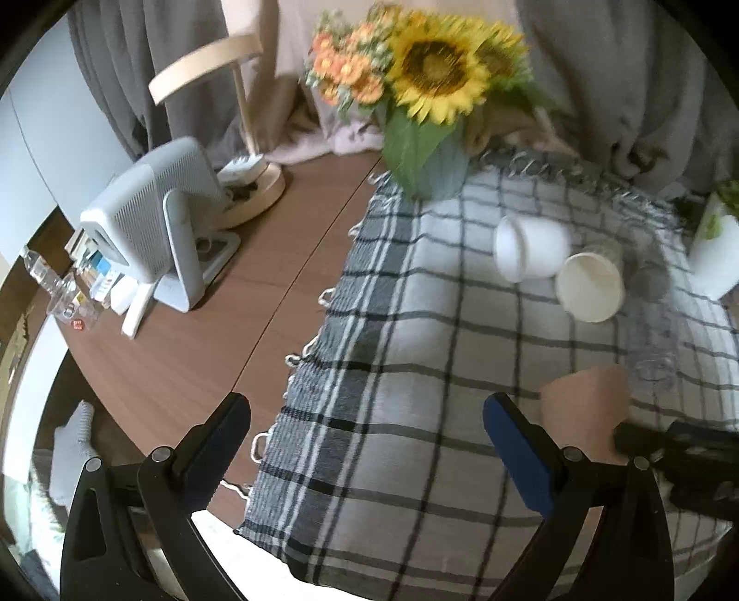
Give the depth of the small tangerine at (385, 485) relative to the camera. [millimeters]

no small tangerine in this image

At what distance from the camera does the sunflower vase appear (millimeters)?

approximately 325 millimetres

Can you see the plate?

no

